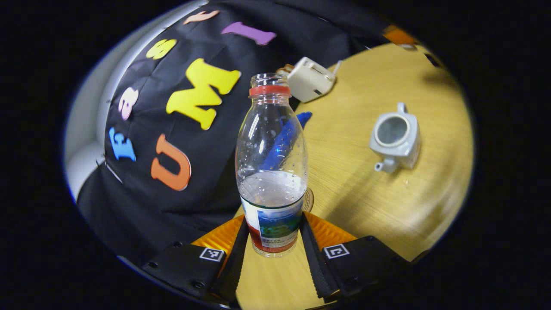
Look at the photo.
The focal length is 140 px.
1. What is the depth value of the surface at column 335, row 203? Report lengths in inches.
About 8.1 in
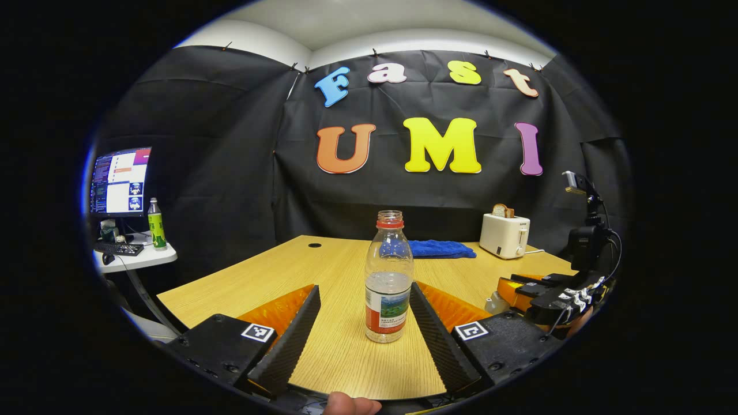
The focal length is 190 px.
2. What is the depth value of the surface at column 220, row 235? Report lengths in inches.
About 24.3 in
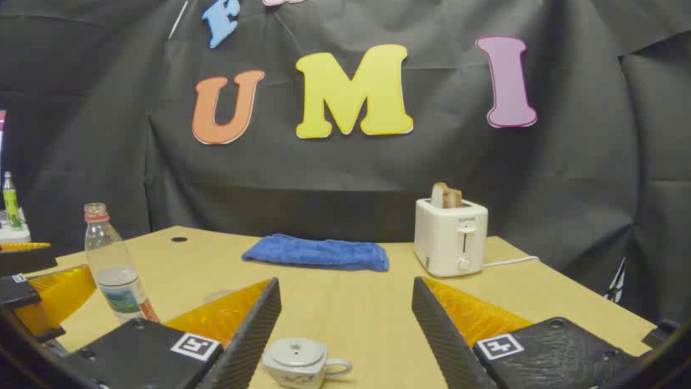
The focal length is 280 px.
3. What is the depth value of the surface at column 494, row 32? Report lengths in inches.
About 22.1 in
